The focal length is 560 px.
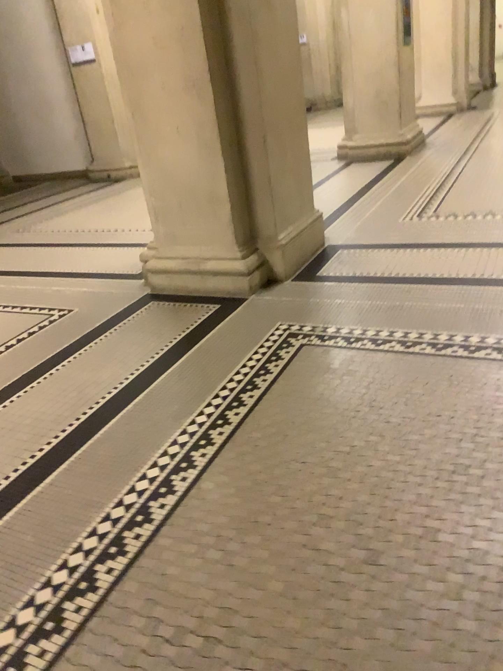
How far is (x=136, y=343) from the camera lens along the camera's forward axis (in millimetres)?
2812

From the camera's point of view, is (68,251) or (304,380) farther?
(68,251)

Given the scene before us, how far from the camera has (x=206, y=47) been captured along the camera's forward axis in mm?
2857

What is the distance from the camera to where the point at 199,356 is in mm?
2576

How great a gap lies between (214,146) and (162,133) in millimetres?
330

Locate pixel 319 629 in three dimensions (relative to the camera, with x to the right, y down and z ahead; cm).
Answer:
(15, 66, 123)

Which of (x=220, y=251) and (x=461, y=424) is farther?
(x=220, y=251)

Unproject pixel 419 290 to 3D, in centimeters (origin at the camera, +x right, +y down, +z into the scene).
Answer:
(87, -19, 287)

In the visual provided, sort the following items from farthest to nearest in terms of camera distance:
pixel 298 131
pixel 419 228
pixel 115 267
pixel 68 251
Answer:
pixel 68 251, pixel 115 267, pixel 419 228, pixel 298 131

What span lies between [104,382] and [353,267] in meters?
1.67

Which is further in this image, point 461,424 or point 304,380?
point 304,380

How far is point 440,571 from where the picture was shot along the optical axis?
133cm

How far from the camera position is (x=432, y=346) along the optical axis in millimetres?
2312

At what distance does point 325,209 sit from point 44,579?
3887 millimetres

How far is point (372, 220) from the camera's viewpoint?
4.23 m

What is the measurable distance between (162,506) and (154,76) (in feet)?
7.45

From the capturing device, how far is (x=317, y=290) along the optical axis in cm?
312

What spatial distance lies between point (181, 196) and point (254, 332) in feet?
3.28

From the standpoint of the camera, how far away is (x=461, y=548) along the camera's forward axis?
4.53 ft

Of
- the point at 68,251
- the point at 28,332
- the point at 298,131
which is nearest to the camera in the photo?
the point at 28,332

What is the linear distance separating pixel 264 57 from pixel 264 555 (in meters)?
2.53

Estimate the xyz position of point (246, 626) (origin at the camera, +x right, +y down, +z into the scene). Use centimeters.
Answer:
(-1, 68, 127)

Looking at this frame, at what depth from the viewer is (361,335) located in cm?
249
